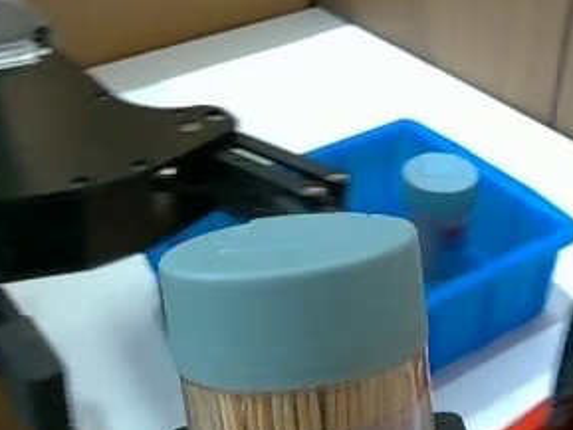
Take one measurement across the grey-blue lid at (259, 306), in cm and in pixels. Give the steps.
Real span ≈ 4.2 cm
Opposite edges: (166, 317), (420, 287)
Span in the image = √((420 - 166)² + (317 - 287)²) = 256 px
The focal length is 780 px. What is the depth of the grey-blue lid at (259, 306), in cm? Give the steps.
Depth = focal length · real span / span in the image = 780 · 4.2 / 256 = 12.8 cm
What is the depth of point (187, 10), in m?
0.88
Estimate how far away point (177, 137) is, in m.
0.21
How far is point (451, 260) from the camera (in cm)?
53.8
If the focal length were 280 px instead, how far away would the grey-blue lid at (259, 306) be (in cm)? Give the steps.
Depth = focal length · real span / span in the image = 280 · 4.2 / 256 = 4.6 cm
